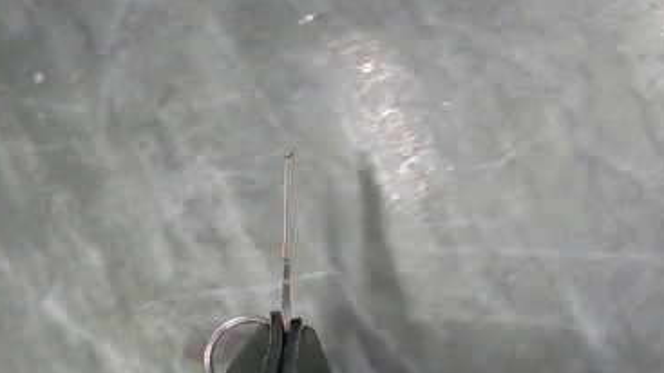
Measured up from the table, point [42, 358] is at 0.0 inches.
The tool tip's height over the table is 1.1 inches.
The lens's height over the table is 6.2 inches.
